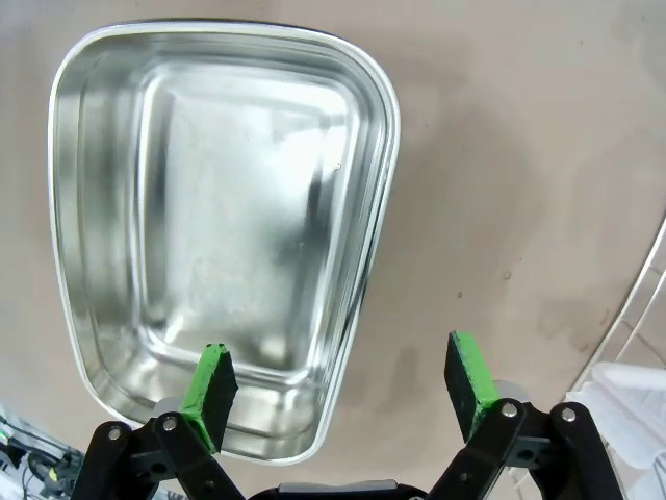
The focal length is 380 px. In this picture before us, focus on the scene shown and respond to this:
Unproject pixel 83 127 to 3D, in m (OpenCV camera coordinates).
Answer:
(-0.105, -0.055, 0.129)

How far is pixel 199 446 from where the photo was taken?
8.1 cm

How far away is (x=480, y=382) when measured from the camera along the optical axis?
10.4 cm

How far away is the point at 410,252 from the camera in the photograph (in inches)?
7.04

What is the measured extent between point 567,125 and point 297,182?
5.16 inches

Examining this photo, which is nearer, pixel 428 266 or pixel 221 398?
pixel 221 398

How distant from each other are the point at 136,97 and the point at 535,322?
240 mm

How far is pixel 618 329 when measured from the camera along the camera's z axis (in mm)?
189

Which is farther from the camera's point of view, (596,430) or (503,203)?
(503,203)

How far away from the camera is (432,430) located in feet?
0.75

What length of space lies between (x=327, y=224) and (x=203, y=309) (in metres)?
0.09

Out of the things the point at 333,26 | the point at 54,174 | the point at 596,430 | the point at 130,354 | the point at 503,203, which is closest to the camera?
the point at 596,430

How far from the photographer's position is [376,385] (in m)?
0.21

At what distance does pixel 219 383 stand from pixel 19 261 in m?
0.20

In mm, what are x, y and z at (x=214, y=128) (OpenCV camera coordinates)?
(-53, -59, 160)

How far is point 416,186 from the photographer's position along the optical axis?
166mm

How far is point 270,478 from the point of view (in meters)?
0.26

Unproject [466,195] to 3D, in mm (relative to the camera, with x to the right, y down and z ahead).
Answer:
(62, -29, 165)

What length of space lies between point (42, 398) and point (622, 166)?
46.6cm

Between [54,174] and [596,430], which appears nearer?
[596,430]

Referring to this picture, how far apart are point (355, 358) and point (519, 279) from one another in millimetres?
99

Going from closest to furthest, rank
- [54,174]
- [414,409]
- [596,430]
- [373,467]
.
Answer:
[596,430] < [54,174] < [414,409] < [373,467]

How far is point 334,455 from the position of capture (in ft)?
0.80
